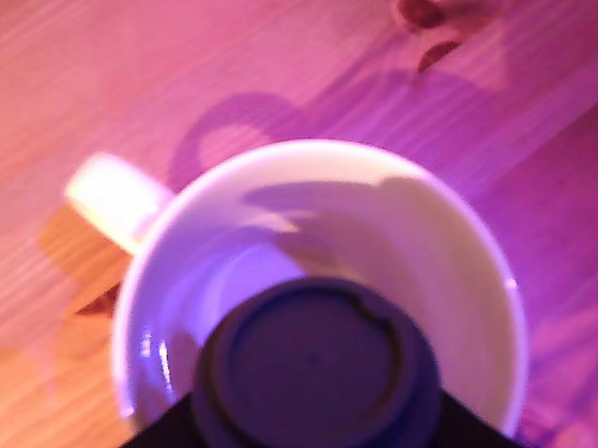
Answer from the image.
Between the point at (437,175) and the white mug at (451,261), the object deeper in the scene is the point at (437,175).
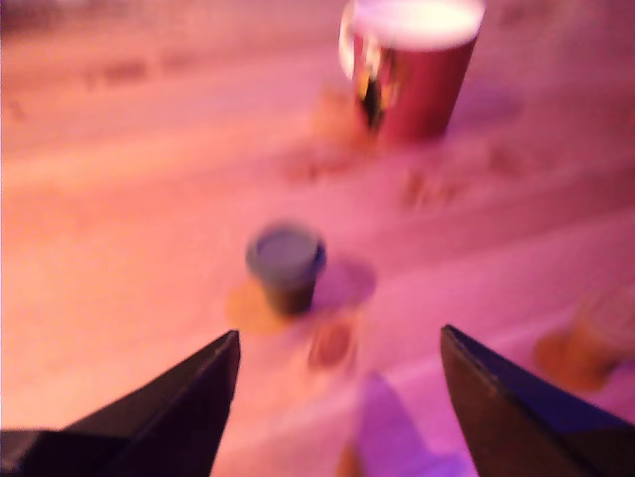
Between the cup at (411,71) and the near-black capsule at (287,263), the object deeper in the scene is the cup.
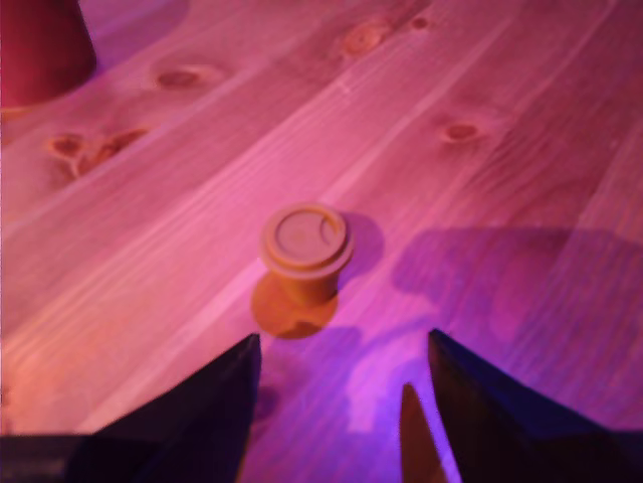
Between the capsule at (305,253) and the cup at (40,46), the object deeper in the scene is the cup.
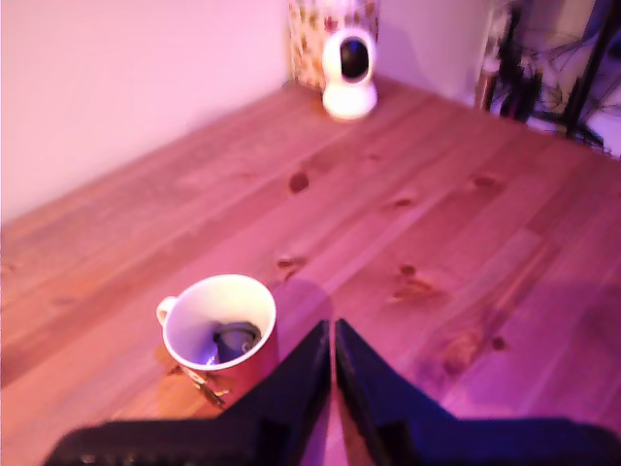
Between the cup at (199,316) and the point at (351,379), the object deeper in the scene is the cup at (199,316).
